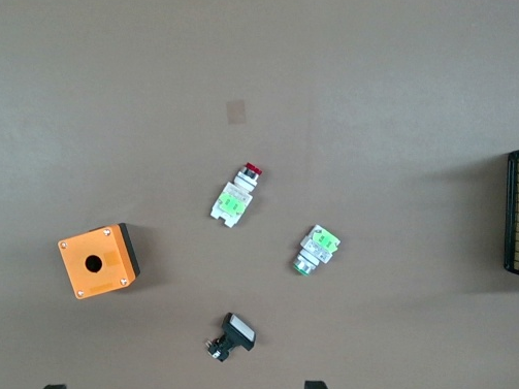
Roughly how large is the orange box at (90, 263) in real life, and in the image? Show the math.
Actual span ≈ 8.5 cm
Edges: (67, 271), (133, 251)
Apparent span = √((133 - 67)² + (271 - 251)²) = 69 px
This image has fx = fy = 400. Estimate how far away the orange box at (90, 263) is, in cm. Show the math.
Distance from the camera = focal length × actual span / apparent span = 400 × 8.5 / 69 = 49.3 cm
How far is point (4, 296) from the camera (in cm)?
56.7
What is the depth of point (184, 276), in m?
0.552
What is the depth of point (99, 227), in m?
0.546
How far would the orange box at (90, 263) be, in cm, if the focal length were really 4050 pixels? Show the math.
Distance from the camera = focal length × actual span / apparent span = 4050 × 8.5 / 69 = 498.9 cm
